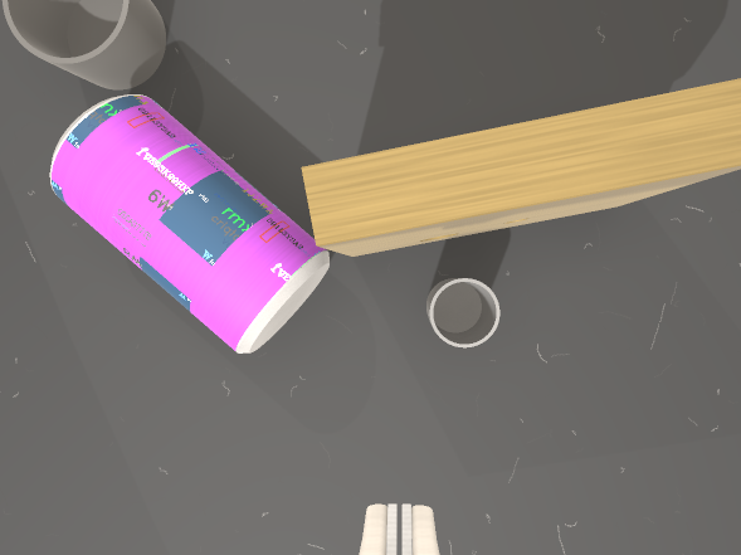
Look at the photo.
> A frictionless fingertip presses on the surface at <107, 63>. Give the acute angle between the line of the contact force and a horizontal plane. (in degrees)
4
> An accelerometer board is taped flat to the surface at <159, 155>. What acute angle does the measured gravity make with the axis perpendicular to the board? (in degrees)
34
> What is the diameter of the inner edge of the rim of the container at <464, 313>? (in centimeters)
2.8
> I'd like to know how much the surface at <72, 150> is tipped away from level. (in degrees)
7
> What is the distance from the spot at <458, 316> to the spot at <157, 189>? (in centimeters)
15.8
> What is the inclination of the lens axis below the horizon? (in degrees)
86
